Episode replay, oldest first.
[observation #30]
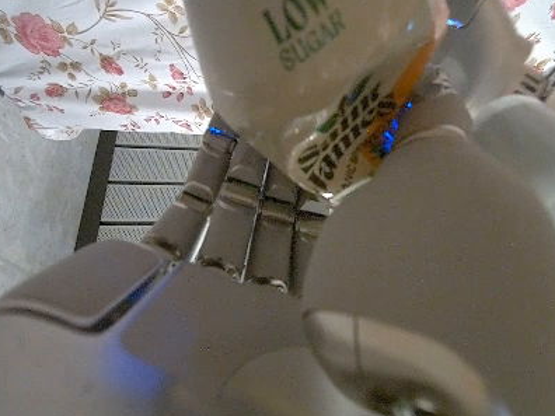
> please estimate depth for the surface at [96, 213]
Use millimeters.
1415 millimeters.
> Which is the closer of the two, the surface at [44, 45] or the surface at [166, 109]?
The surface at [44, 45].
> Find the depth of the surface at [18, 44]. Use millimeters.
602 millimeters.
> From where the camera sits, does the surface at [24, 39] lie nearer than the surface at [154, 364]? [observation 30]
No.
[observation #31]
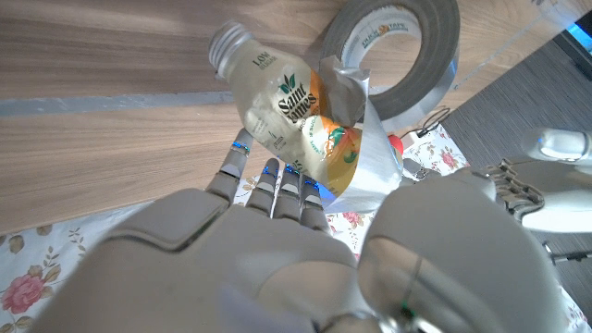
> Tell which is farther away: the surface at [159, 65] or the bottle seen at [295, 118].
The surface at [159, 65].
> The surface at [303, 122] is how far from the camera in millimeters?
127 millimeters.
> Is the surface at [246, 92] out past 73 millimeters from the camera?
Yes.
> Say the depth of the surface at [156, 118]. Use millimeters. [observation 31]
243 millimeters.
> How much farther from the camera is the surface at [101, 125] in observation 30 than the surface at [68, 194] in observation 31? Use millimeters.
483 millimeters.
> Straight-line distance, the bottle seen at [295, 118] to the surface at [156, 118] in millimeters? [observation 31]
204 millimeters.
